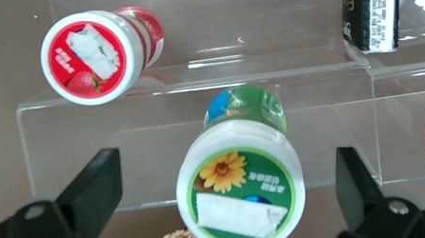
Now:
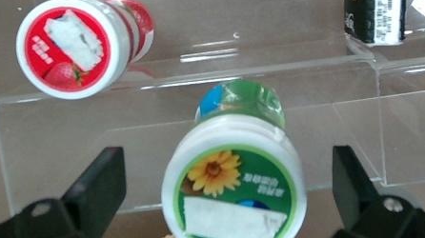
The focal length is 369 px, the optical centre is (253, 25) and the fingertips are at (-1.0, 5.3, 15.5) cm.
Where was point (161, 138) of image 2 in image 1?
[172, 139]
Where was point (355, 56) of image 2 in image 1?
[353, 62]
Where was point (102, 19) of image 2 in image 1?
[118, 32]
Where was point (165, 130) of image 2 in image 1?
[176, 132]
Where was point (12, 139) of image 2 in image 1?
[36, 141]
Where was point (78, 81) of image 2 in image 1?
[97, 88]
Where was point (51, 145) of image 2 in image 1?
[72, 146]
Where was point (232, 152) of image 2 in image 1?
[238, 153]
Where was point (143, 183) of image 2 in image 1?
[156, 181]
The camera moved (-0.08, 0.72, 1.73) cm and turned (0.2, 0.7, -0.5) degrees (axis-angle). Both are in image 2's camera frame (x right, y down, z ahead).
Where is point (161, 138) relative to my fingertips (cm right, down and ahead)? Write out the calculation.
Match in image 1: (172, 139)
Lens distortion: small
With the camera's turn undone = (172, 139) rotated by (-0.2, -0.7, 0.5) degrees = (166, 140)
Disparity in x = 166 - 161 = 5 px, too small to triangulate
Estimated depth ≈ 21.7 cm
Right of the camera = (x - centre x) × depth / focal length = (161 - 253) × 21.7 / 369 = -5.4 cm
Down from the camera = (y - centre y) × depth / focal length = (138 - 25) × 21.7 / 369 = 6.6 cm
From the fingertips = (right, down, depth) - fingertips = (-5.4, 6.6, 21.7) - (-1.0, 5.3, 15.5) = (-4.4, 1.3, 6.2) cm
If I closed now, would that point be between the fingertips? no
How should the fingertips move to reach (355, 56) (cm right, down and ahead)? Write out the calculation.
Match in image 1: (353, 62)
Lens distortion: small
With the camera's turn undone = (353, 62) rotated by (-0.2, -0.7, 0.5) degrees = (348, 64)
Disparity in y = 64 - 56 = 8 px, too small to triangulate
Estimated depth ≈ 21.9 cm
Right of the camera = (x - centre x) × depth / focal length = (355 - 253) × 21.9 / 369 = 6.1 cm
Down from the camera = (y - centre y) × depth / focal length = (56 - 25) × 21.9 / 369 = 1.8 cm
From the fingertips = (right, down, depth) - fingertips = (6.1, 1.8, 21.9) - (-1.0, 5.3, 15.5) = (7.1, -3.5, 6.4) cm
If I closed now, would that point be between the fingertips? no
